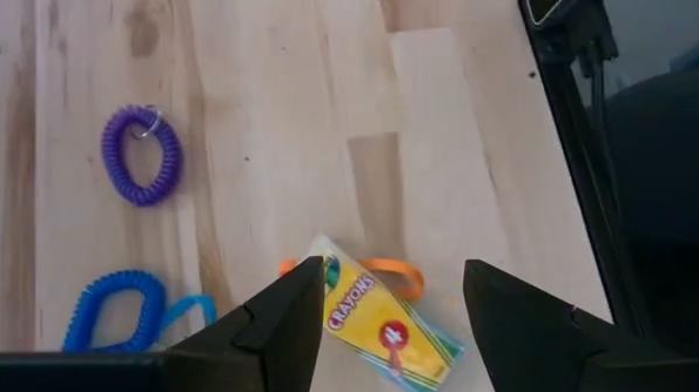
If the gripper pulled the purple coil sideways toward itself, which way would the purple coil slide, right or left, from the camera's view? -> right
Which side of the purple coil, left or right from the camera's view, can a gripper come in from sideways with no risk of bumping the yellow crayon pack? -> left
